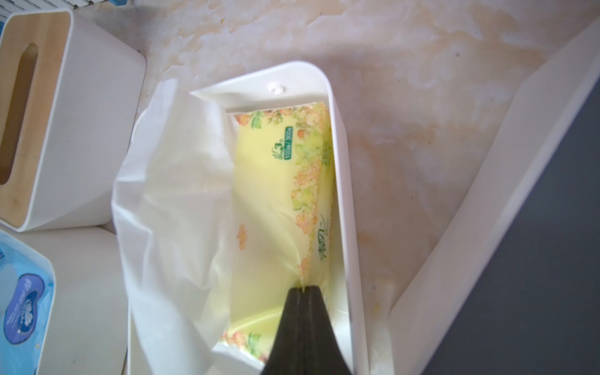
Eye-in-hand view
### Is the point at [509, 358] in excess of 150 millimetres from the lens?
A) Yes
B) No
B) No

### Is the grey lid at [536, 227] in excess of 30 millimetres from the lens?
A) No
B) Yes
B) Yes

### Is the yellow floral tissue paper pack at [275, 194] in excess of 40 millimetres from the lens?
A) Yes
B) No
A) Yes

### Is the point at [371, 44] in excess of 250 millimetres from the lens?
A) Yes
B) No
B) No

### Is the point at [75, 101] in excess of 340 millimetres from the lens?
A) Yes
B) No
B) No

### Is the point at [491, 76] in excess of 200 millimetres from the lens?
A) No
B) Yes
A) No

